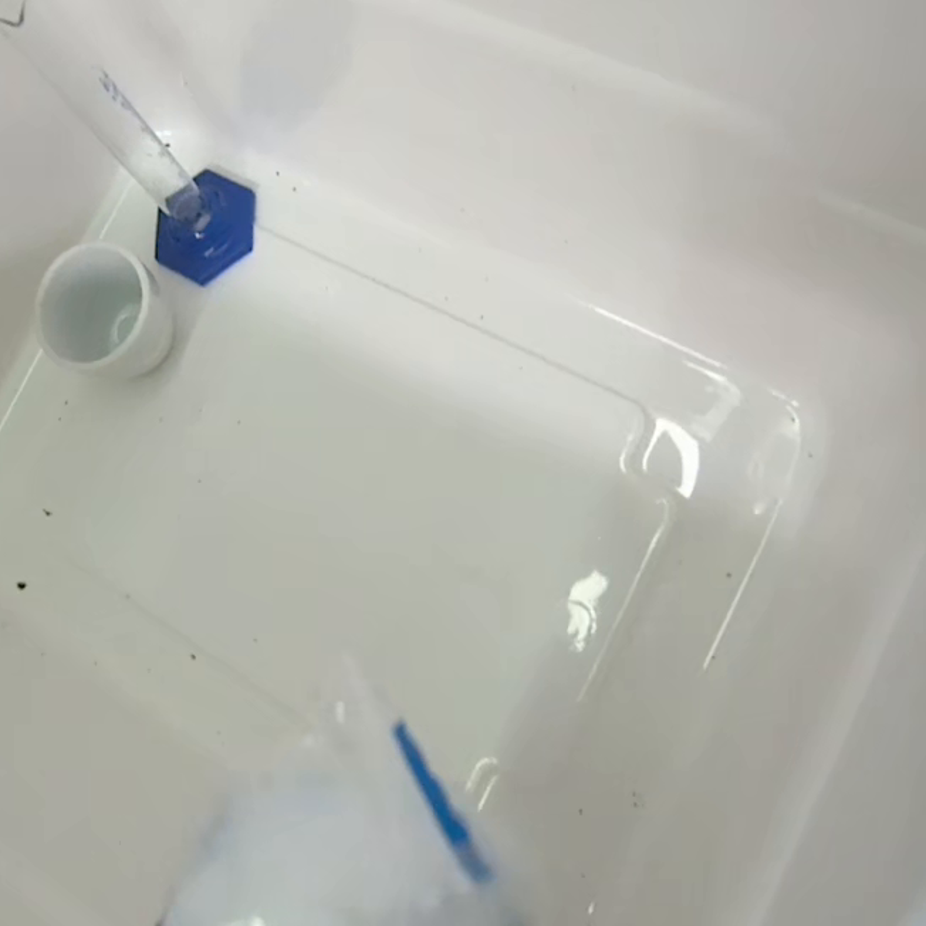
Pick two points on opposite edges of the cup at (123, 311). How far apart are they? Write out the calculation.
True size ≈ 5.0 cm
Edge pixels: (36, 311), (171, 311)
Size in the image = 171 - 36 = 135 px
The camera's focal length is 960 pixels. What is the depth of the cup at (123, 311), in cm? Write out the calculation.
Distance from the camera = focal length × true size / size in the image = 960 × 5.0 / 135 = 35.6 cm
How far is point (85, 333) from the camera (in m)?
0.350
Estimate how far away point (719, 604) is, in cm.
29.0
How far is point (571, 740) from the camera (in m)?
0.294
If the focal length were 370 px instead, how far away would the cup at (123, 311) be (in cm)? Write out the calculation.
Distance from the camera = focal length × true size / size in the image = 370 × 5.0 / 135 = 13.7 cm
